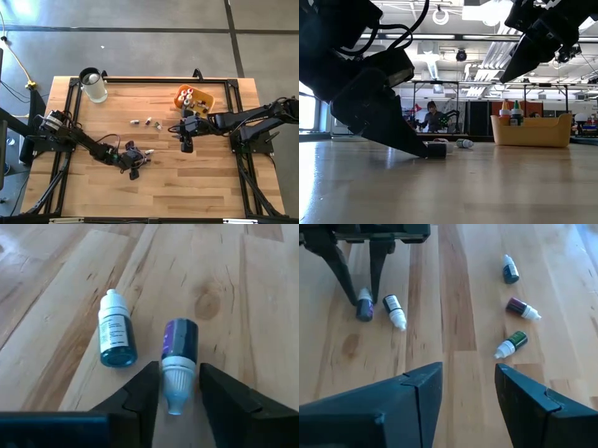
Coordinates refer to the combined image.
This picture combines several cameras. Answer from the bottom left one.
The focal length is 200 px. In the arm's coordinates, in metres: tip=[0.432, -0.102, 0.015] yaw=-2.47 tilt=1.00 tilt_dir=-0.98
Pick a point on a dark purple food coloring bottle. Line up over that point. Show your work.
Dark purple food coloring bottle: at (180, 339)
Where the gripper would land: (183, 372)
Offset right in the picture: about -0.003 m
Offset up in the picture: about 0.010 m
Picture right, in the arm's axes = (cos(yaw), sin(yaw)) = (cos(-2.47), sin(-2.47)) = (-0.783, -0.622)
Picture up, in the arm's axes = (-sin(yaw), cos(yaw)) = (0.622, -0.783)
Move = offset right * picture right + offset up * picture up = -0.003 * (-0.783, -0.622) + 0.010 * (0.622, -0.783) = (0.009, -0.006) m
Goal = tip + move = (0.432, -0.102) + (0.009, -0.006) = (0.441, -0.108) m
Distance to move = sqrt(0.009^2 + (-0.006)^2) = 0.011 m
Lined up before moving (within 0.02 m)? 0.011 < 0.02, so yes
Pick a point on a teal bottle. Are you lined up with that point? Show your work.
Teal bottle: at (116, 335)
Where the gripper would land: (183, 372)
Offset right in the picture: about -0.036 m
Offset up in the picture: about 0.012 m
Picture right, in the arm's axes = (cos(yaw), sin(yaw)) = (cos(-2.47), sin(-2.47)) = (-0.783, -0.622)
Picture up, in the arm's axes = (-sin(yaw), cos(yaw)) = (0.622, -0.783)
Move = offset right * picture right + offset up * picture up = -0.036 * (-0.783, -0.622) + 0.012 * (0.622, -0.783) = (0.036, 0.013) m
Goal = tip + move = (0.432, -0.102) + (0.036, 0.013) = (0.468, -0.089) m
Distance to move = sqrt(0.036^2 + 0.013^2) = 0.038 m
Lined up (within 0.02 m)? 0.038 >= 0.02, so no
